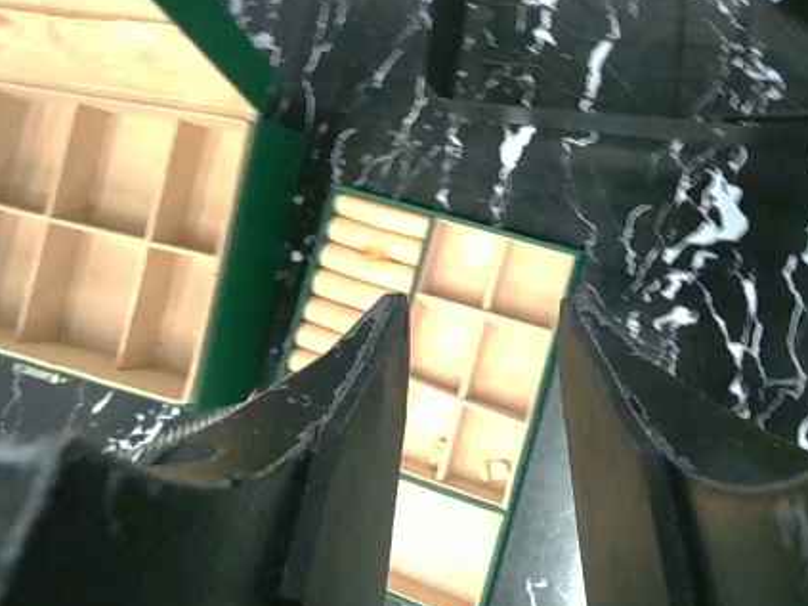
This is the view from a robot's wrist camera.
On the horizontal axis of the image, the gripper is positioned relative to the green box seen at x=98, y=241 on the right.
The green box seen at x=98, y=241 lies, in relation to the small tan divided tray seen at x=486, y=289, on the left side of it in the image.
